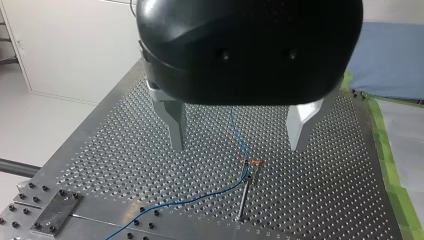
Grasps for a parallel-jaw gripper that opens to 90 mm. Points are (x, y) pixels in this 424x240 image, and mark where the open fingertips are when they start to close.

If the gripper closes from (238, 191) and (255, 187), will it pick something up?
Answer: Yes

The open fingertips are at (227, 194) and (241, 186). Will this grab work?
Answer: No

